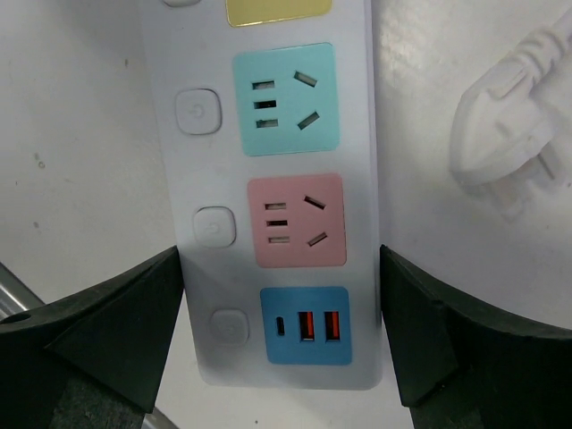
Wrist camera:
### Were the photo reflected across its horizontal midline, where would the white plug end up, right or left?
right

### Numbering them 1 and 2 from the left in this photo, which gets number 1, the white power strip or the white plug?
the white power strip

